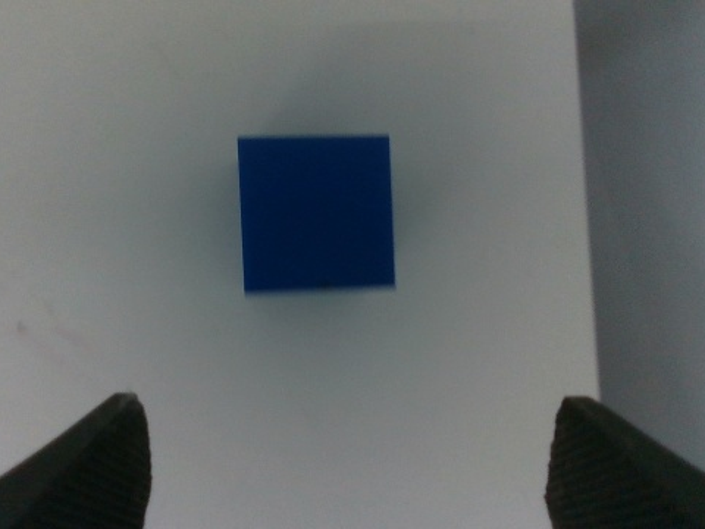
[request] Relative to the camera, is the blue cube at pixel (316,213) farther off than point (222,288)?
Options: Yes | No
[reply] No
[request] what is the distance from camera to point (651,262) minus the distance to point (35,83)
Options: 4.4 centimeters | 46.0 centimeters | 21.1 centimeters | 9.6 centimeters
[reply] 21.1 centimeters
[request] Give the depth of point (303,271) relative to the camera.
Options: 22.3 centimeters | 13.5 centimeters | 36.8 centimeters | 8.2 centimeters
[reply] 22.3 centimeters
